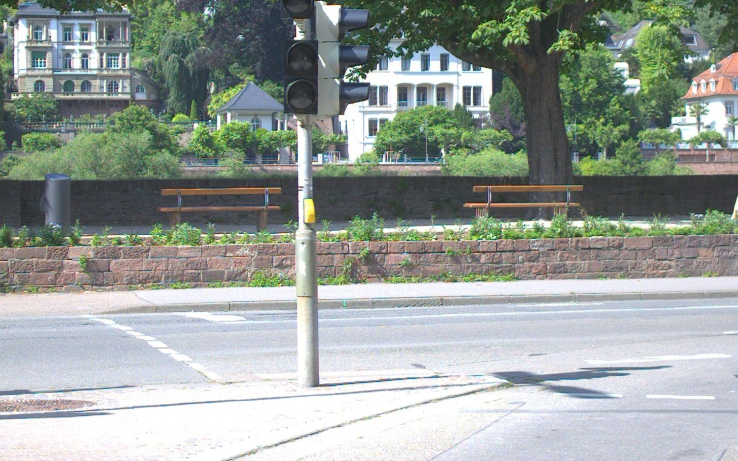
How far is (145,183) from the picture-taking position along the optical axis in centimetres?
3597

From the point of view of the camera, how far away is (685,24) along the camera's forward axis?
105 feet

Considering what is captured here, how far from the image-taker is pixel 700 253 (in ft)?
95.3

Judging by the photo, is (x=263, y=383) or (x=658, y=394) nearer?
(x=658, y=394)

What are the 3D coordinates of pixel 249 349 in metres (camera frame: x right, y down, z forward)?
(-1.19, 1.18, 17.60)

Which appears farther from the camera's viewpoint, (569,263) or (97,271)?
(569,263)

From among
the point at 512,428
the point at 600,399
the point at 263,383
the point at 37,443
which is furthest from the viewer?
the point at 263,383

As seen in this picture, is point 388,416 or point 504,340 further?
point 504,340

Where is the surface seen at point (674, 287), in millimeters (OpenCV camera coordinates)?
(4649, 862, 27115)

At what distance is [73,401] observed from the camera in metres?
13.1

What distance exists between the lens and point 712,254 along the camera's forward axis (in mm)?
29087

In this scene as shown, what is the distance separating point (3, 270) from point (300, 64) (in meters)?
13.7

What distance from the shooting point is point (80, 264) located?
85.9ft

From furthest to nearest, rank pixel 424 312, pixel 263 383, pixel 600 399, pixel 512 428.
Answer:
1. pixel 424 312
2. pixel 263 383
3. pixel 600 399
4. pixel 512 428

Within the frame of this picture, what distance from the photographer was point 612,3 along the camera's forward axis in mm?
36325

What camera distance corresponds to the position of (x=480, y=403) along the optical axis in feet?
43.1

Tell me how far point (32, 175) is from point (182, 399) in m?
23.0

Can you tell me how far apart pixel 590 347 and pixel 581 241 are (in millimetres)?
10962

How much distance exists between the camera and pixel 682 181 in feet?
132

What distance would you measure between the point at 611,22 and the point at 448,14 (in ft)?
23.5

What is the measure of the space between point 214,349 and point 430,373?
3.06m

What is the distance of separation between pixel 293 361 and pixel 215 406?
382 centimetres

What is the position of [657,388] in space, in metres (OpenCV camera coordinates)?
(2.31, 1.26, 14.29)
